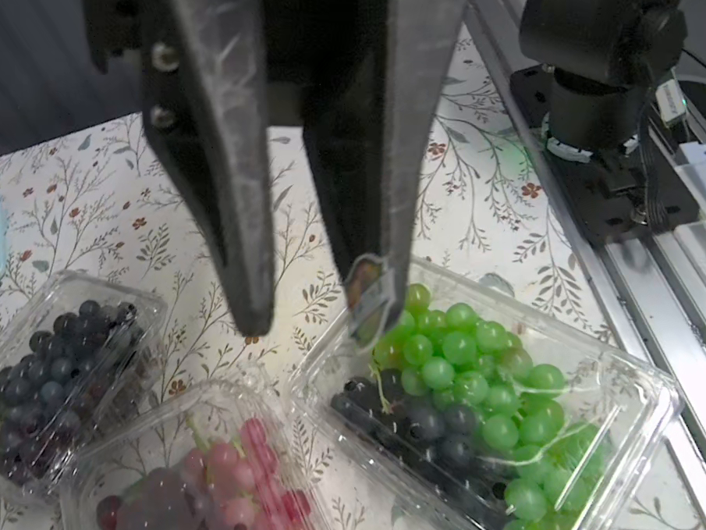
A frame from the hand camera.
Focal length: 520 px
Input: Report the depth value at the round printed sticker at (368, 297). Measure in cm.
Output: about 11.6 cm
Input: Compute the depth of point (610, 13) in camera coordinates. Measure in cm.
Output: about 36.2 cm
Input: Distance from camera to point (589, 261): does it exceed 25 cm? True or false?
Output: true
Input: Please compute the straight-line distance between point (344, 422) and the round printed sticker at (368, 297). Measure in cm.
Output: about 23.8 cm
